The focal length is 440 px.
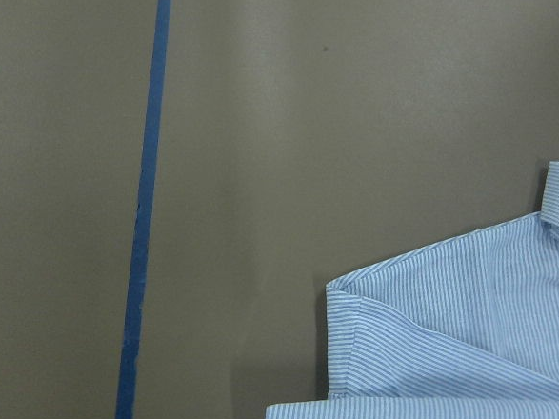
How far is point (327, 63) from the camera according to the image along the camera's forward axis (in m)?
0.32

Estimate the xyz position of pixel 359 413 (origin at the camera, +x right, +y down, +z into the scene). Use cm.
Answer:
(4.1, 10.4, 22.7)

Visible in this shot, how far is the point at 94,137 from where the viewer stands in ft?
0.97

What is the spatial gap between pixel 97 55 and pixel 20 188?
107 mm

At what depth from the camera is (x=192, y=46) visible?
0.32m

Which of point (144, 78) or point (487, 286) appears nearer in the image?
point (487, 286)

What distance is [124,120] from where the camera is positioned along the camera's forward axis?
0.988 feet

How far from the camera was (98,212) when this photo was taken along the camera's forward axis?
11.13 inches

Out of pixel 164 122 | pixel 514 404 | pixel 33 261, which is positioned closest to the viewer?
pixel 514 404

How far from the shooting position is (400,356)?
0.26 meters

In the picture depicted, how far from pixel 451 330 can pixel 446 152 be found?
0.384ft

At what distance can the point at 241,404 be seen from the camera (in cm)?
25.4

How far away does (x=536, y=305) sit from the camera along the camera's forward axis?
276 millimetres

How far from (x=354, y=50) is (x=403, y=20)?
0.154 feet

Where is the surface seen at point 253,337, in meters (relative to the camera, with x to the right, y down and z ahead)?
(-0.015, 0.076, 0.265)

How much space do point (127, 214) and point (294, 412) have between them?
156mm

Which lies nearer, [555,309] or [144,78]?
[555,309]

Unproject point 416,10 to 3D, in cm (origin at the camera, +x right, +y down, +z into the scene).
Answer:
(10.4, -15.0, 33.4)

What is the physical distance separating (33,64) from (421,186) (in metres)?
0.28

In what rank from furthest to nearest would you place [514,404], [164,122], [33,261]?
1. [164,122]
2. [33,261]
3. [514,404]

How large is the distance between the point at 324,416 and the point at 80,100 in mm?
254

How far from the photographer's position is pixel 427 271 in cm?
27.9

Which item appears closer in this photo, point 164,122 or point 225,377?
point 225,377
